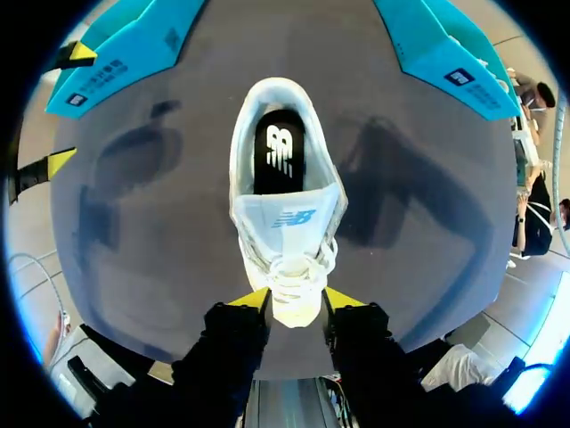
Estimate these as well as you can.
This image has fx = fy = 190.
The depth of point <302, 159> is 19.5 centimeters.
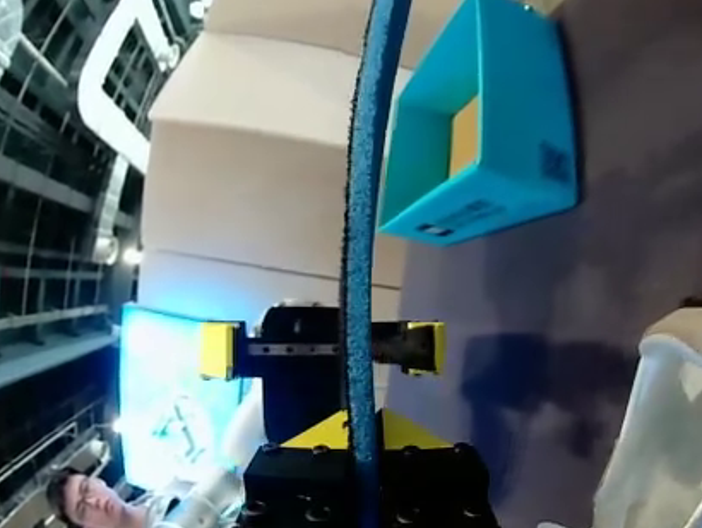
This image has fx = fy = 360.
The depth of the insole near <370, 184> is 7.7 centimeters.
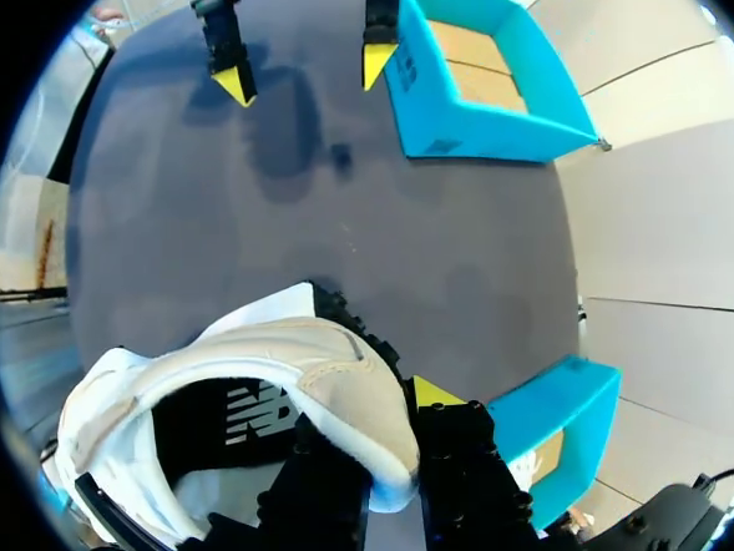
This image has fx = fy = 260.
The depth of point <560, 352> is 40.6 centimeters.
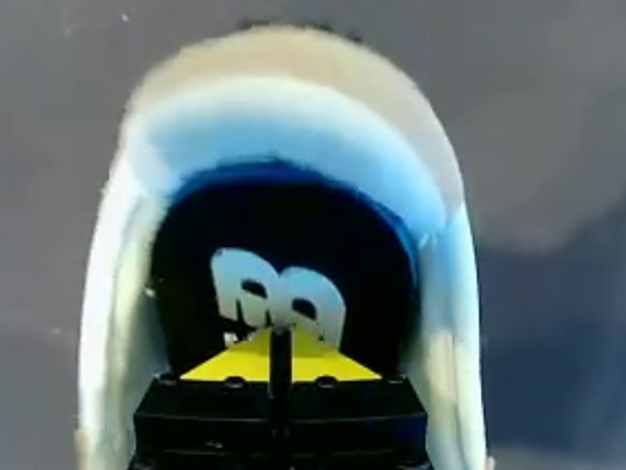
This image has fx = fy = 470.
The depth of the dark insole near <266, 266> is 9.5 centimeters.
